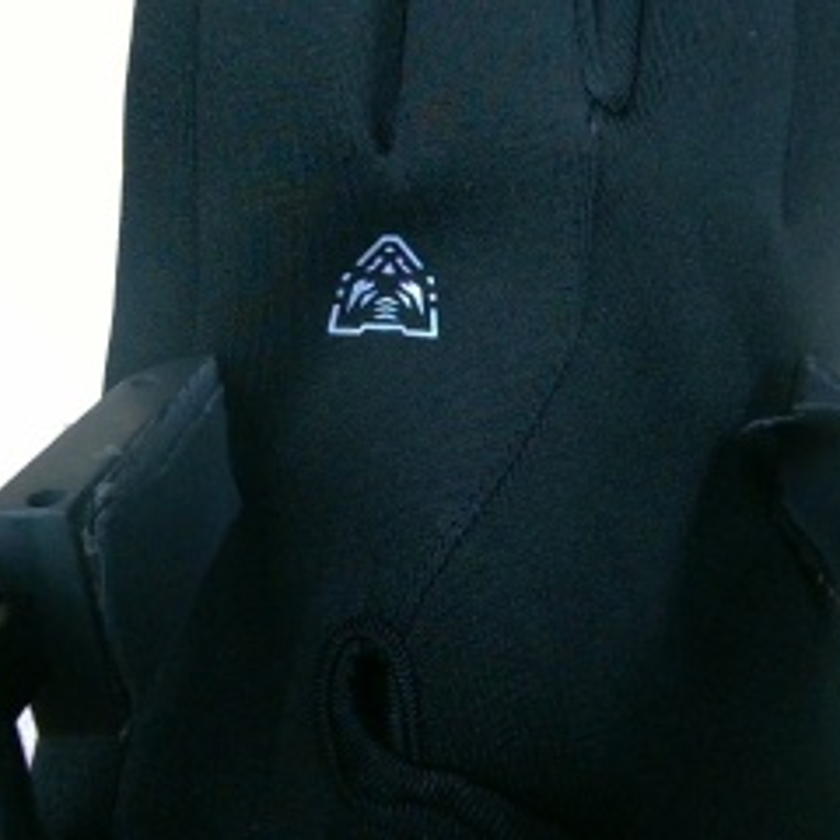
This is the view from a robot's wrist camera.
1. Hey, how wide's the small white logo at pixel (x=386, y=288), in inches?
Somewhere near 0.5 in.
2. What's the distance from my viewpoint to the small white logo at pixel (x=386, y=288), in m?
0.097 m, roughly.
